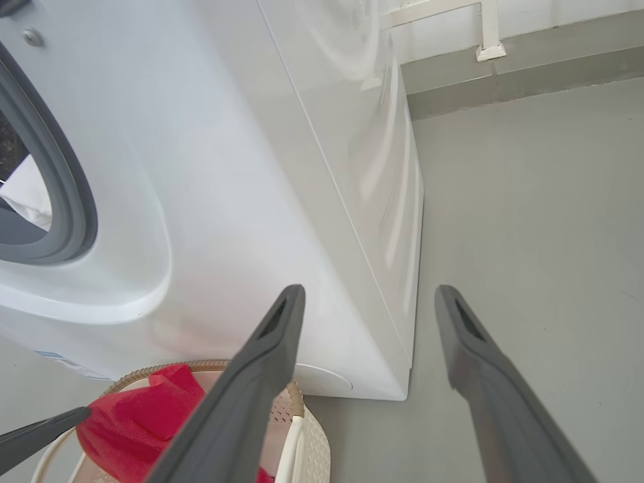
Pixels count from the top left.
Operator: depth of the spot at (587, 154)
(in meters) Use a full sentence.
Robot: The distance from the camera to the spot at (587, 154) is 0.580 m.
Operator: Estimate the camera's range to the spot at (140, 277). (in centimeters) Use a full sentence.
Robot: The distance from the camera to the spot at (140, 277) is 32.8 cm.
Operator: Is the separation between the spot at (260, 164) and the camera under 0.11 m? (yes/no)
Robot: No
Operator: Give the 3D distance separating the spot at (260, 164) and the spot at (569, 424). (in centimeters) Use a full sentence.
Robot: The straight-line distance between the spot at (260, 164) and the spot at (569, 424) is 40.8 cm.
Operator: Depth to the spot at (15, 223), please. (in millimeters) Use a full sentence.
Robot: From the lens, the spot at (15, 223) is about 375 mm away.
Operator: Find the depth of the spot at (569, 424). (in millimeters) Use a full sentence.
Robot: The spot at (569, 424) sits 317 mm from the camera.
